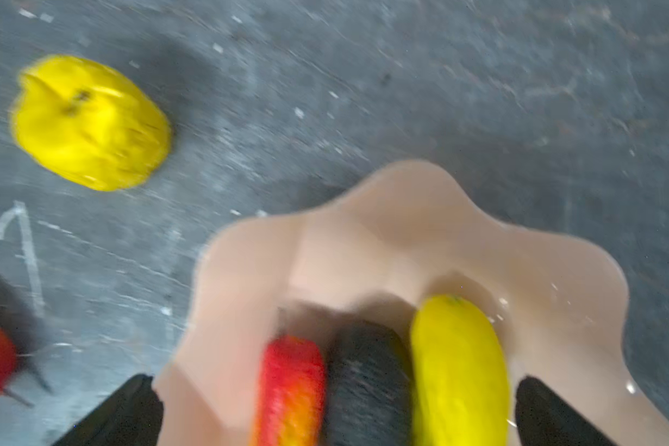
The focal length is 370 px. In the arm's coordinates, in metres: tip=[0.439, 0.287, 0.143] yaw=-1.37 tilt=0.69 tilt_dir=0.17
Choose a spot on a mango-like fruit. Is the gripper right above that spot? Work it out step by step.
Mango-like fruit: pixel (292, 384)
Going straight down, the gripper lands at: (334, 322)
Error right in the image ~ -0.021 m
Error up in the image ~ -0.021 m
Image right, in the arm's axes = (cos(yaw), sin(yaw)) = (cos(-1.37), sin(-1.37)) = (0.199, -0.980)
Image up, in the arm's axes = (-sin(yaw), cos(yaw)) = (0.980, 0.199)
Move = error right * image right + error up * image up = -0.021 * (0.199, -0.980) + (-0.021) * (0.980, 0.199) = (-0.025, 0.016) m
Target = tip + move = (0.439, 0.287) + (-0.025, 0.016) = (0.414, 0.303) m
Length of the move = sqrt((-0.025)**2 + 0.016**2) = 0.030 m
Lined up (within 0.02 m)? 0.030 >= 0.02, so no
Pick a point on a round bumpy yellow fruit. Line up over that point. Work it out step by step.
Round bumpy yellow fruit: pixel (89, 125)
Going straight down, the gripper lands at: (334, 322)
Error right in the image ~ -0.123 m
Error up in the image ~ 0.094 m
Image right, in the arm's axes = (cos(yaw), sin(yaw)) = (cos(-1.37), sin(-1.37)) = (0.199, -0.980)
Image up, in the arm's axes = (-sin(yaw), cos(yaw)) = (0.980, 0.199)
Move = error right * image right + error up * image up = -0.123 * (0.199, -0.980) + 0.094 * (0.980, 0.199) = (0.068, 0.139) m
Target = tip + move = (0.439, 0.287) + (0.068, 0.139) = (0.507, 0.426) m
Length of the move = sqrt(0.068**2 + 0.139**2) = 0.155 m
Lined up before moving (within 0.02 m)? 0.155 >= 0.02, so no
